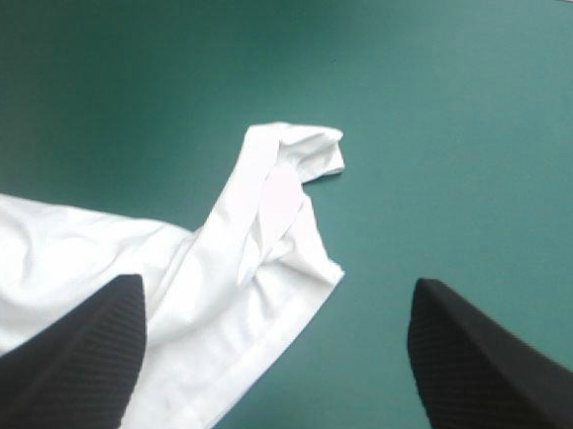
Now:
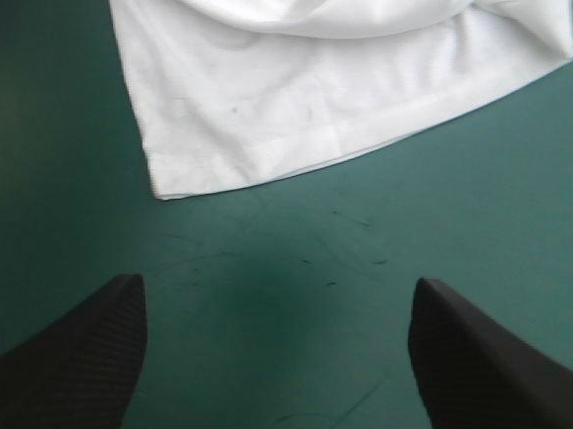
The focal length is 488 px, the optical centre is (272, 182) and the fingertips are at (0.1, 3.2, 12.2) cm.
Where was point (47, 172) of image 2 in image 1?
out of view
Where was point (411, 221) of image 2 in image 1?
out of view
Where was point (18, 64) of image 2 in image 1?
out of view
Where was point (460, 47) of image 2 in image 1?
[264, 299]
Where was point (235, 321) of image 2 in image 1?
out of view
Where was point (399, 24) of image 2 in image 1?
[207, 314]
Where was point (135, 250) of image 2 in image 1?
out of view
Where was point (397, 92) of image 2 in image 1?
[229, 354]
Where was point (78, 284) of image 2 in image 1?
out of view
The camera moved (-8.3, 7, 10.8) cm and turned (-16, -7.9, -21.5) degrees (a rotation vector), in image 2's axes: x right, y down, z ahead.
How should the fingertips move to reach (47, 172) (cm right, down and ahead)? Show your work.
Match in image 1: out of view, so can't triangulate
Depth ≈ 29.2 cm
Right of the camera = (x − centre x) × depth / focal length = (47 − 272) × 29.2 / 488 = -13.5 cm
Down from the camera = (y − centre y) × depth / focal length = (172 − 182) × 29.2 / 488 = -0.6 cm
From the fingertips = (right, down, depth) − fingertips = (-13.5, -0.6, 29.2) − (0.1, 3.2, 12.2) = (-13.6, -3.8, 17.0) cm
Between the fingers? no
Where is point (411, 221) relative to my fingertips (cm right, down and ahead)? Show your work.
Match in image 1: out of view, so can't triangulate
Depth ≈ 29.1 cm
Right of the camera = (x − centre x) × depth / focal length = (411 − 272) × 29.1 / 488 = 8.3 cm
Down from the camera = (y − centre y) × depth / focal length = (221 − 182) × 29.1 / 488 = 2.3 cm
From the fingertips = (right, down, depth) − fingertips = (8.3, 2.3, 29.1) − (0.1, 3.2, 12.2) = (8.2, -0.9, 16.9) cm
Between the fingers? no
